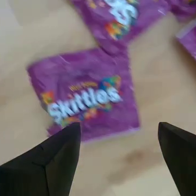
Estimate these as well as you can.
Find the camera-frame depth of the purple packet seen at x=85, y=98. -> roughly 13.6 centimetres
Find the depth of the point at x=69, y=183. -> roughly 8.4 centimetres
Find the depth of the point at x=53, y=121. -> roughly 14.7 centimetres
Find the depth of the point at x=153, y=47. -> roughly 13.7 centimetres
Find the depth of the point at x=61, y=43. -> roughly 13.6 centimetres
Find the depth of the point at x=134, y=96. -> roughly 14.4 centimetres
